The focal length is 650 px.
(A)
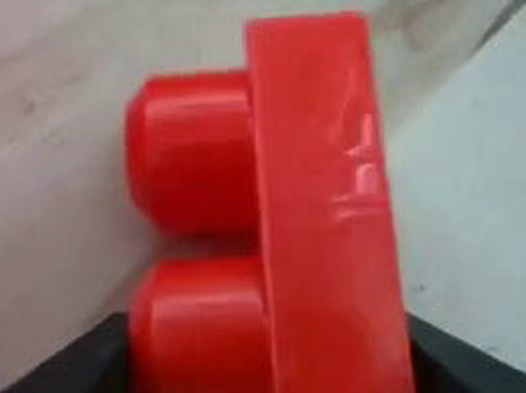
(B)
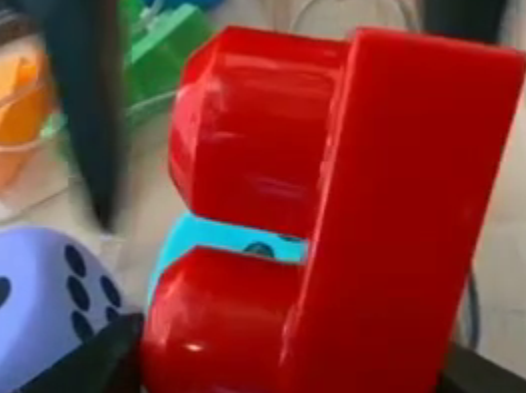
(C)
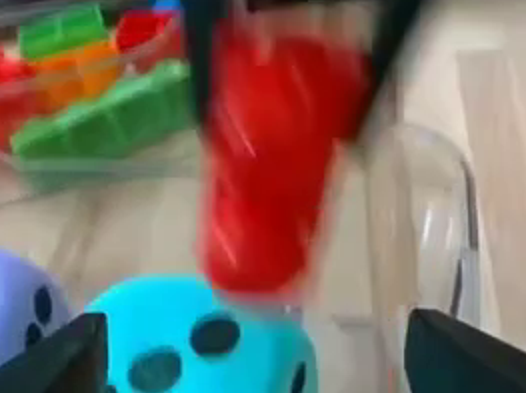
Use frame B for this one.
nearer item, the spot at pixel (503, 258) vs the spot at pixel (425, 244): The spot at pixel (425, 244)
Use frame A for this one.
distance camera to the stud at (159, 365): 89 mm
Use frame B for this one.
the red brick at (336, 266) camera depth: 76 mm
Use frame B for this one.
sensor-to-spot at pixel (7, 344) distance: 237 mm
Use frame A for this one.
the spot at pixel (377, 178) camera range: 91 mm
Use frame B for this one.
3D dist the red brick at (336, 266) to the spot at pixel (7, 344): 199 mm
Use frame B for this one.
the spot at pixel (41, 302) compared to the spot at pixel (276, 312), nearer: The spot at pixel (276, 312)
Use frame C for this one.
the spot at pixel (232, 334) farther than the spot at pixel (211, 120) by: 66 mm
